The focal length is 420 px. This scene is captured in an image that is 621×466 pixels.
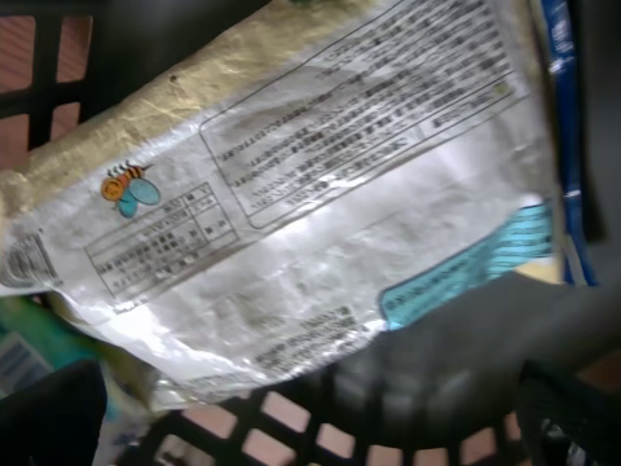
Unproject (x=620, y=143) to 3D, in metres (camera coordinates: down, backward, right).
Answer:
(-0.029, -0.134, 0.099)

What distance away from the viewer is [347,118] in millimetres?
114

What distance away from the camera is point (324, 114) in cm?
11.5

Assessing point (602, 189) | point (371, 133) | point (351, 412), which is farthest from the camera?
point (351, 412)

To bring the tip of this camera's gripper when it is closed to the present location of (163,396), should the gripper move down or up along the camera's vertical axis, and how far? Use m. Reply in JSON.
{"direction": "down", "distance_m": 0.031}

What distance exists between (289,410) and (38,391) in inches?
6.80

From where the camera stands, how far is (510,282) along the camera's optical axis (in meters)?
0.173

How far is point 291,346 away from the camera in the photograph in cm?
12.8

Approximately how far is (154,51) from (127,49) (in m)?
0.011

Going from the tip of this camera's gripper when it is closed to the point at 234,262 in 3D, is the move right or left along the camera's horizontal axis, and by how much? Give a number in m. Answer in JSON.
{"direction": "left", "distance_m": 0.020}

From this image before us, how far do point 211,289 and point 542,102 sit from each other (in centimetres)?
10.7

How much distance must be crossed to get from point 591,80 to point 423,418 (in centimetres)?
17.9

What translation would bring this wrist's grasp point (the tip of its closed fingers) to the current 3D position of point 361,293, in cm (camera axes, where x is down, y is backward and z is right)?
(-1.7, -2.6, 1.6)

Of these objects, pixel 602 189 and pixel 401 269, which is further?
pixel 602 189

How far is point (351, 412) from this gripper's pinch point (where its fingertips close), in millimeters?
159

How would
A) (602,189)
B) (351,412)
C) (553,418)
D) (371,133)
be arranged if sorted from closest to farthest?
(553,418)
(371,133)
(602,189)
(351,412)

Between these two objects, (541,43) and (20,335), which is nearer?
(541,43)

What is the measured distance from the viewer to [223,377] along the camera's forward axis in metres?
0.137

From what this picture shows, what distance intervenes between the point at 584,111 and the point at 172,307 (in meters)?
0.142

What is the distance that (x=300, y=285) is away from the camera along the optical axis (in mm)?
121

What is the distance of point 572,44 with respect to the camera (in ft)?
0.406

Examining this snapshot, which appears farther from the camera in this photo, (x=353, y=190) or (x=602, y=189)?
(x=602, y=189)

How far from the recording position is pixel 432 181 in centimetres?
11.3

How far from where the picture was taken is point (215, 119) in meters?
0.119

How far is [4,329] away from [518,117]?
17.8 cm

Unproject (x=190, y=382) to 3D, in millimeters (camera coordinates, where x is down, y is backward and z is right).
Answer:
(51, -143, -41)

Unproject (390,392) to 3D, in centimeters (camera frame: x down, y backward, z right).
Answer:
(8.8, -23.1, 4.4)
